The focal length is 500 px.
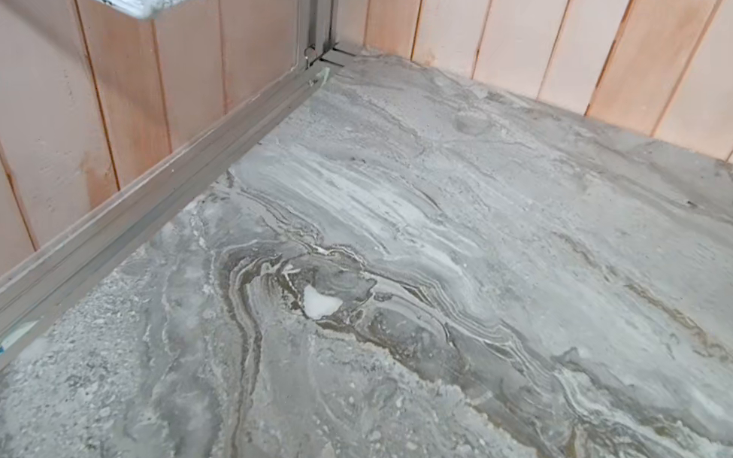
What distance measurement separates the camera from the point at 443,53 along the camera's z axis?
511mm

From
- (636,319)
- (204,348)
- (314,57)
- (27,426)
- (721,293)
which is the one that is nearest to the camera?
(27,426)

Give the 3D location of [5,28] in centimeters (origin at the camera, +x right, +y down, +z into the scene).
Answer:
(-18.0, -9.5, 26.6)

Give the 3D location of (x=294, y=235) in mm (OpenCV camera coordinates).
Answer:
(-40, 3, 296)

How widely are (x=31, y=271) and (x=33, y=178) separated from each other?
5.1 cm

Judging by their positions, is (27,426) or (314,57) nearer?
(27,426)

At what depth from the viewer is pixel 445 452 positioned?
8.43 inches

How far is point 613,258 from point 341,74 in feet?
0.880

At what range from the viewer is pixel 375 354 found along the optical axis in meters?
0.244

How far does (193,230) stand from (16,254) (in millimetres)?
115

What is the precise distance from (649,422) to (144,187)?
34.9cm

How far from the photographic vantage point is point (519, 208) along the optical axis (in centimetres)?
33.7

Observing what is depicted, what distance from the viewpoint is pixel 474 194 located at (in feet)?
1.122

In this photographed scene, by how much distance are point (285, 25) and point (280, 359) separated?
1.157 feet

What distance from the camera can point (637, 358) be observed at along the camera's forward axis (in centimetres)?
25.7

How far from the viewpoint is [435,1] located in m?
0.488

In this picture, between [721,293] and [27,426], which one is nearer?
[27,426]

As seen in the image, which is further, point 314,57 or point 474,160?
point 314,57

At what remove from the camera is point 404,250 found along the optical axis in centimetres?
29.7

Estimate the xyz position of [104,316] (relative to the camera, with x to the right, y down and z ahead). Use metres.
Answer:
(-0.120, 0.037, 0.245)

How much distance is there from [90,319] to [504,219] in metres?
0.237

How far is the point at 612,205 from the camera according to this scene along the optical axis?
0.353 m

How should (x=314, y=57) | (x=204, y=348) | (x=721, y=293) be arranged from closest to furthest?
1. (x=204, y=348)
2. (x=721, y=293)
3. (x=314, y=57)
